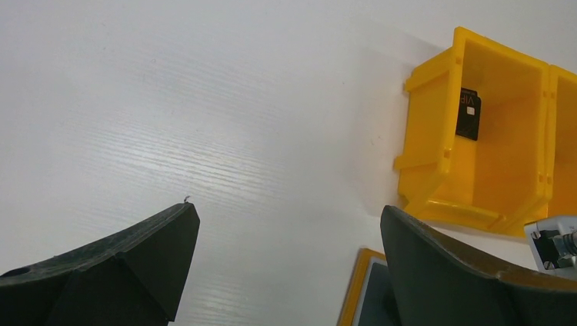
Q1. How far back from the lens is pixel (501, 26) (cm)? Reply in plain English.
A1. In camera coordinates, pixel (501, 26) has a depth of 43.1 cm.

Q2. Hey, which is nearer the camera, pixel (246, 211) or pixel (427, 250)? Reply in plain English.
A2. In the depth comparison of pixel (246, 211) and pixel (427, 250), the closer one is pixel (427, 250).

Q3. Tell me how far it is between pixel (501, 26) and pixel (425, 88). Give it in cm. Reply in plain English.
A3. Going straight from pixel (501, 26) to pixel (425, 88) covers 19.6 cm.

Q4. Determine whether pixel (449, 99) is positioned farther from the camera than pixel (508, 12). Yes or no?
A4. no

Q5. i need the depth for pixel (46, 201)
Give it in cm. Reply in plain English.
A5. Pixel (46, 201) is at a depth of 26.4 cm.

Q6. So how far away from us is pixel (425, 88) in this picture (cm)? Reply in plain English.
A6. Measured from the camera, pixel (425, 88) is 34.0 cm away.

